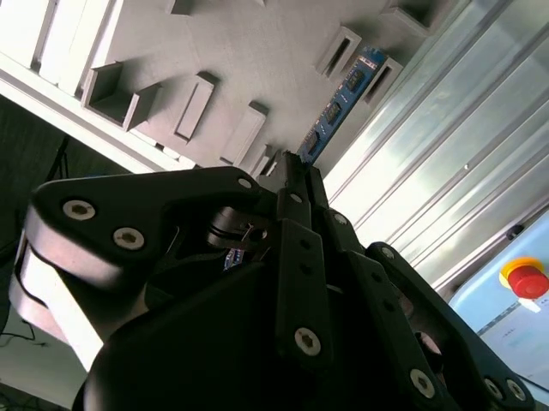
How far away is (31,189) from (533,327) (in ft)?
5.175

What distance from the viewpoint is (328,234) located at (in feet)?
0.401

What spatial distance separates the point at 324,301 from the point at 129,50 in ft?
0.879

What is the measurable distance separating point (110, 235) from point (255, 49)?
0.226m

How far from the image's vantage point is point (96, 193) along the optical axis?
81 mm

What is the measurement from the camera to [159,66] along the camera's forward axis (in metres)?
0.271

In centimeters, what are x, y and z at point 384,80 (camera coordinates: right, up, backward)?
(8.0, 8.8, -24.3)

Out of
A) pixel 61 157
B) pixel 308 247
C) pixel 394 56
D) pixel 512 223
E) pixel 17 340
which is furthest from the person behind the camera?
pixel 17 340

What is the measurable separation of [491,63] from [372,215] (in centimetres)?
15.6

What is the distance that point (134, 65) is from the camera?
0.273 m

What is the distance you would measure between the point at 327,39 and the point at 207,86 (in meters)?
0.098

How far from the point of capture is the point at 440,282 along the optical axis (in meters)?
0.364

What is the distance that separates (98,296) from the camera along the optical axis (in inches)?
2.80

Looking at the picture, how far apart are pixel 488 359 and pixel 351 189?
0.233 m

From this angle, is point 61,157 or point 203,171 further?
point 61,157

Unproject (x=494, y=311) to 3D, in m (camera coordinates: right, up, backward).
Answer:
(0.220, -0.108, -0.334)

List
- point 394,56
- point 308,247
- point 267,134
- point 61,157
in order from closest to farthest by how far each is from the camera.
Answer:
point 308,247, point 394,56, point 267,134, point 61,157

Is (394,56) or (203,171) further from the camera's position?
(394,56)

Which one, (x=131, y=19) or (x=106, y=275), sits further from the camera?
(x=131, y=19)

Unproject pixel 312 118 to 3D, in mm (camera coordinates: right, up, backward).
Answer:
(33, 70, -283)

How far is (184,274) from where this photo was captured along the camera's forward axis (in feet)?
0.315

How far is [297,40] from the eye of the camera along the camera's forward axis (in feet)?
0.837

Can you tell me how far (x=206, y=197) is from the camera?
0.100 meters
